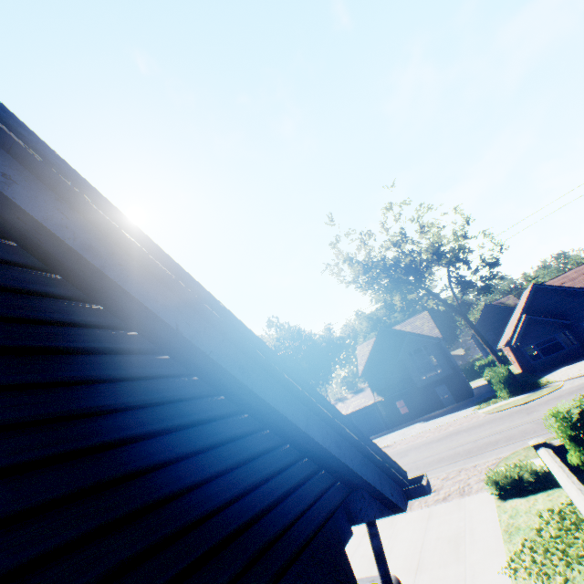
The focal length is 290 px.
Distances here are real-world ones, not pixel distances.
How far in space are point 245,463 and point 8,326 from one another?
1534 millimetres

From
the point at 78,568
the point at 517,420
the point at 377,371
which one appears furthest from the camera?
the point at 377,371

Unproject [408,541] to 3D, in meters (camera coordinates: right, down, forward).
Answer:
(3.59, 7.71, 9.02)

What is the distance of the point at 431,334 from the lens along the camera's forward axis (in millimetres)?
35594

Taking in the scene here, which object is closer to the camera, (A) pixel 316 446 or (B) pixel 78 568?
(B) pixel 78 568

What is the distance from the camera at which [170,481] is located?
1511 mm

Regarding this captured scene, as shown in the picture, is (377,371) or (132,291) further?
(377,371)

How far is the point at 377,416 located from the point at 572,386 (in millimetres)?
21599

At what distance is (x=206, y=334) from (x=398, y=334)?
38068 mm

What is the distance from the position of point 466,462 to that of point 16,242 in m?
17.2

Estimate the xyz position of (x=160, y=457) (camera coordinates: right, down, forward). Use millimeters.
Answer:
(-692, 870, 1533)

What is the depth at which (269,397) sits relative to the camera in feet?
6.14

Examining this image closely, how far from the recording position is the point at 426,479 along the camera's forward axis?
2850mm

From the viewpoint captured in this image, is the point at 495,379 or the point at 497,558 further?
the point at 495,379

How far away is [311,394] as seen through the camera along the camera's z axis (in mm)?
2146

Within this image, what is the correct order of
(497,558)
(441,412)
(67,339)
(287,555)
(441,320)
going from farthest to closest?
(441,320) > (441,412) > (497,558) > (287,555) > (67,339)

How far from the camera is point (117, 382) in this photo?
5.12 feet

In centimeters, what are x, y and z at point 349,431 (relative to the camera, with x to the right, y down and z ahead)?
(45, 111, 232)

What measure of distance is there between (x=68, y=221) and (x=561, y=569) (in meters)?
9.55

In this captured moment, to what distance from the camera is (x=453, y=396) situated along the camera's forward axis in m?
32.7

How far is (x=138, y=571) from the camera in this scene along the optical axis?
1217mm

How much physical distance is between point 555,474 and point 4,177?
1131 cm

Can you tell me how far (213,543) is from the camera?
59.9 inches
